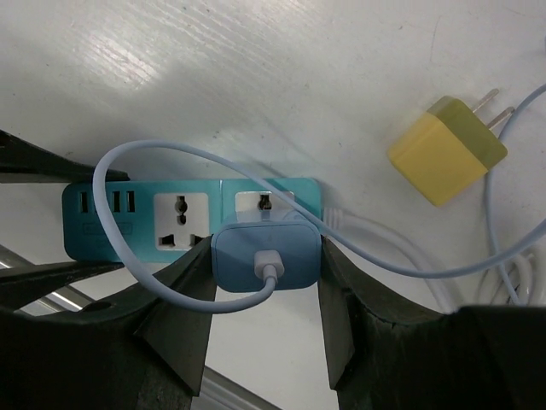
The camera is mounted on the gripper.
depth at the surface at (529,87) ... 17.6 centimetres
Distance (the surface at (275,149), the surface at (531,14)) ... 14.7 centimetres
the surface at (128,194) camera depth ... 19.7 centimetres
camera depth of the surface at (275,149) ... 20.8 centimetres
